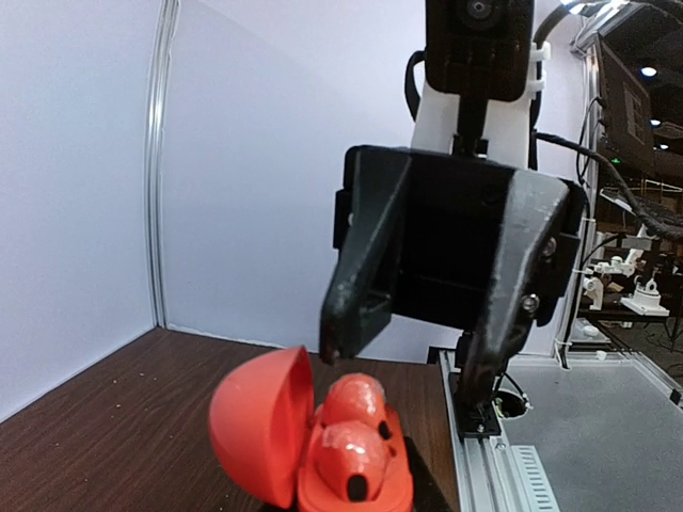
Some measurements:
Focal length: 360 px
How far away does the point at <205, 236> sit from the point where this was shot? (in cm)
82.3 cm or so.
Give me the depth of the point at <176, 57>. (in cm)
The depth is 74.6 cm.
Which of these is closer to the viewer: the point at <289, 258> or the point at <392, 450>?
The point at <392, 450>.
camera to the point at <158, 320> distance pls
(in cm)
About 87.4 cm.
